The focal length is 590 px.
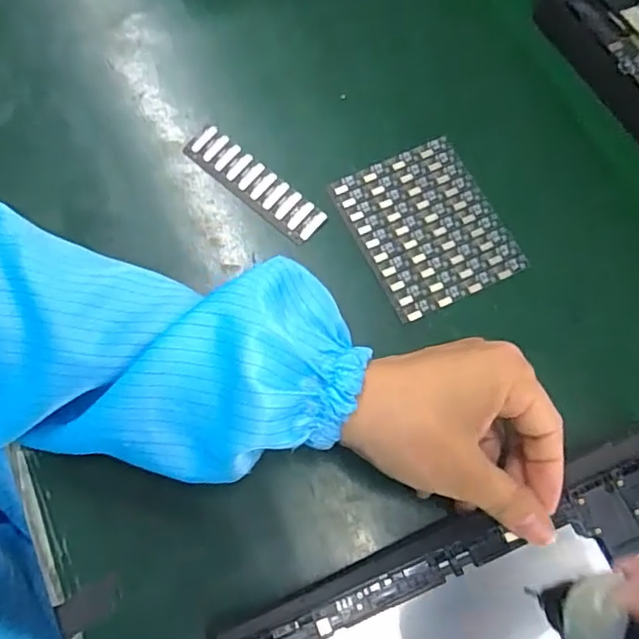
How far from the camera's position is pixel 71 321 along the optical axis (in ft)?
0.81

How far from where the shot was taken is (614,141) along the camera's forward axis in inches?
15.40

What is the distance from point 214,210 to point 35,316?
5.44 inches

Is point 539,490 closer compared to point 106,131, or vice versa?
point 539,490

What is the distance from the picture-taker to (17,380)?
0.25m

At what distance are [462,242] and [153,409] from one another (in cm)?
20.7

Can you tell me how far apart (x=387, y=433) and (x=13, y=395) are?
165mm

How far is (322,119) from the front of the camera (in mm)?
375

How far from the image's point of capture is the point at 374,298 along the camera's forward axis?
1.112 feet

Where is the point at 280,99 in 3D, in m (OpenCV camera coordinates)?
(-0.026, -0.138, 0.378)

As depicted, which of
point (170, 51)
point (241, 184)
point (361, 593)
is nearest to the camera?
point (361, 593)

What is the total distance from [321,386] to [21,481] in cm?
17.3

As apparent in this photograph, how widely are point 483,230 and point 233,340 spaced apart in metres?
0.19

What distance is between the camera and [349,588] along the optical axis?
26.5cm

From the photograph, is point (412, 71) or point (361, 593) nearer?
point (361, 593)

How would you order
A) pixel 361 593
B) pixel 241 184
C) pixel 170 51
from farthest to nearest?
pixel 170 51 → pixel 241 184 → pixel 361 593

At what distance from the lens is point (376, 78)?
0.39 m

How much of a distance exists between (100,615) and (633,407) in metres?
0.30

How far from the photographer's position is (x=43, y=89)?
0.38m

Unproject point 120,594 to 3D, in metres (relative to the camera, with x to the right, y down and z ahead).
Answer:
(-0.100, 0.138, 0.281)

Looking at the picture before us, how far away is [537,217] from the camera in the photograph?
1.194 feet

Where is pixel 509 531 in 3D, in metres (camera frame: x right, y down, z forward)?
(0.087, 0.099, 0.272)

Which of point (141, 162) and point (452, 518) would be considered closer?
point (452, 518)
